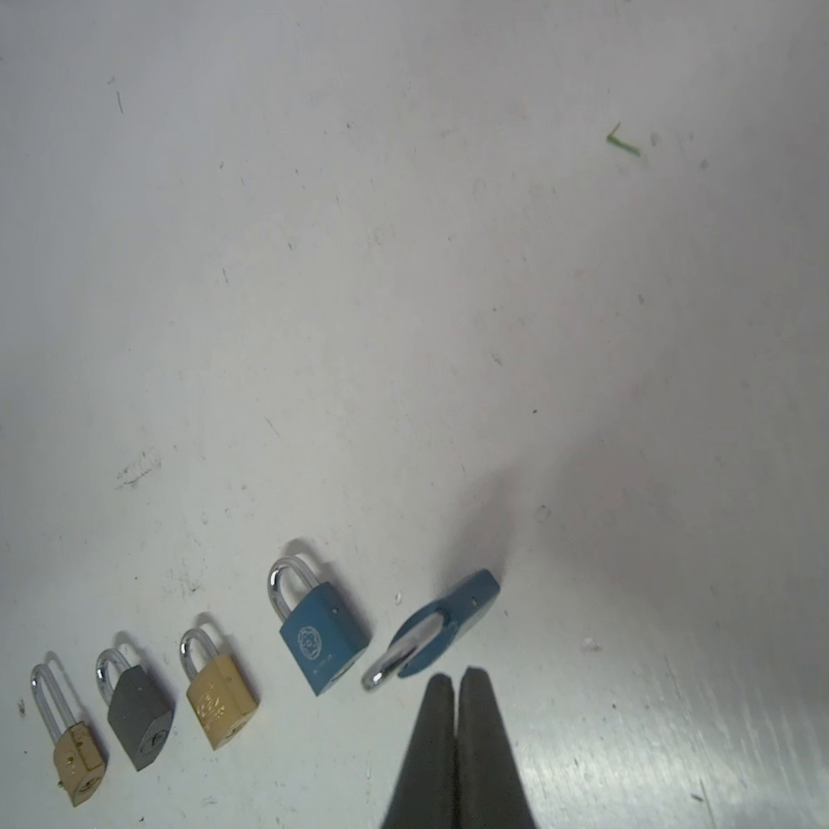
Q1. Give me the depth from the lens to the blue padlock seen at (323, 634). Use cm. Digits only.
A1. 14.8

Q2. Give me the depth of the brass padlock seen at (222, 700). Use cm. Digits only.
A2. 17.7

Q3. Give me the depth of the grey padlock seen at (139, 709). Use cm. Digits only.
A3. 20.5

